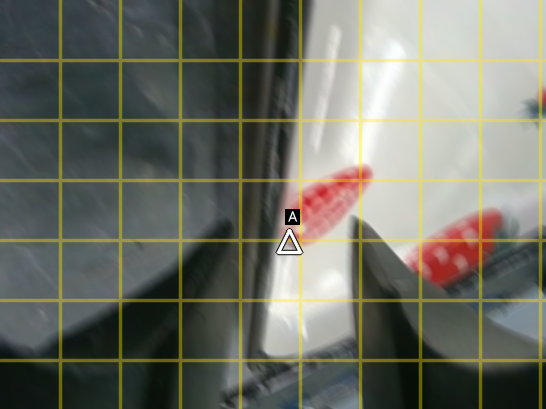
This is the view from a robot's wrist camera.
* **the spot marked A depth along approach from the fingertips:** 2 cm
